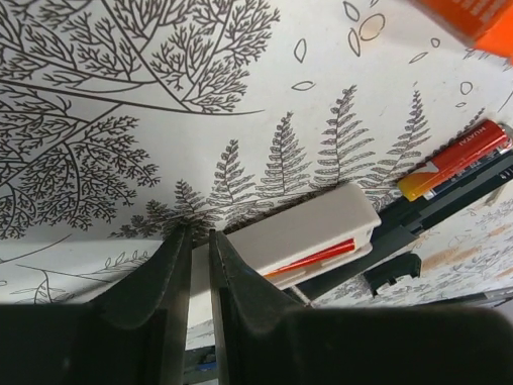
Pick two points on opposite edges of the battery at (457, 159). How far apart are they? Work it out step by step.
Actual size ≈ 1.3 cm
Opposite edges: (449, 147), (465, 172)
Size in pixels = √((465 - 449)² + (172 - 147)²) = 30 px
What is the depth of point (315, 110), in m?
0.117
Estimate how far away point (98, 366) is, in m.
0.043
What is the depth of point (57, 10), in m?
0.071
